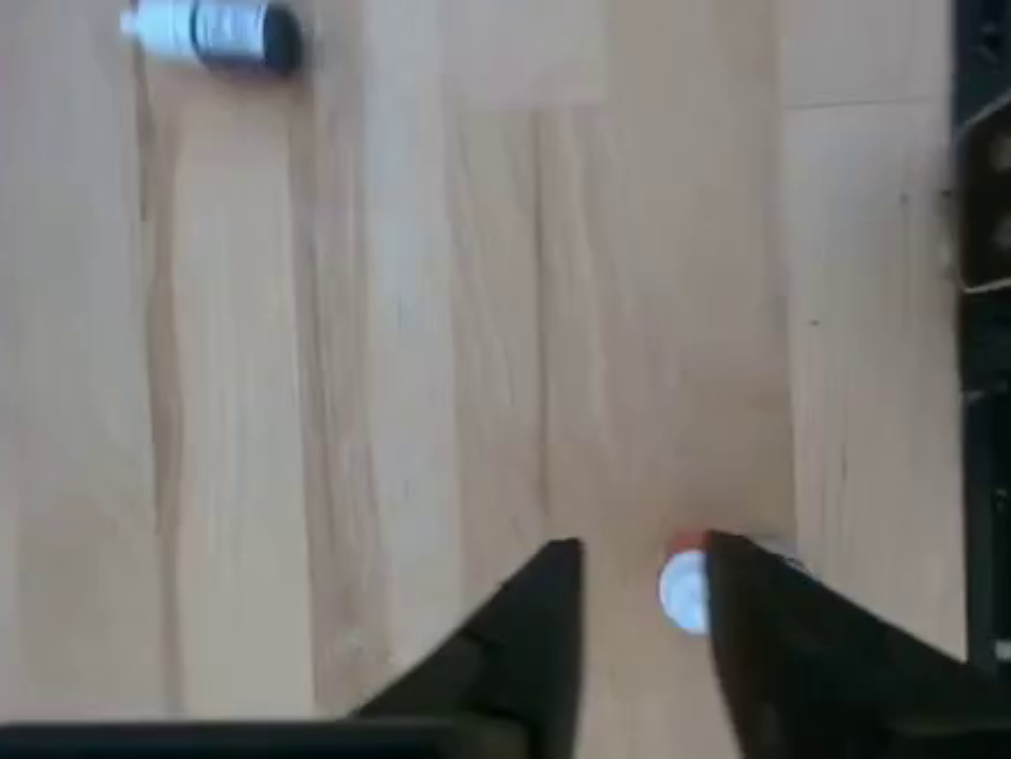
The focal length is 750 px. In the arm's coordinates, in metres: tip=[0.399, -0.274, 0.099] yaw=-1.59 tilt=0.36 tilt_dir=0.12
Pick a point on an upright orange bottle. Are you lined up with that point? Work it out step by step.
Upright orange bottle: at (684, 591)
Spot straight below the gripper: (626, 495)
Offset right in the image ≈ 0.012 m
Offset up in the image ≈ -0.019 m
Image right, in the arm's axes = (cos(yaw), sin(yaw)) = (cos(-1.59), sin(-1.59)) = (-0.019, -1.000)
Image up, in the arm's axes = (-sin(yaw), cos(yaw)) = (1.000, -0.019)
Move = offset right × image right + offset up × image up = 0.012 × (-0.019, -1.000) + (-0.019) × (1.000, -0.019) = (-0.019, -0.012) m
New position = tip + move = (0.399, -0.274) + (-0.019, -0.012) = (0.380, -0.286) m
Length of the move = √((-0.019)² + (-0.012)²) = 0.022 m
Lined up (within 0.02 m)? 0.022 ≥ 0.02, so no
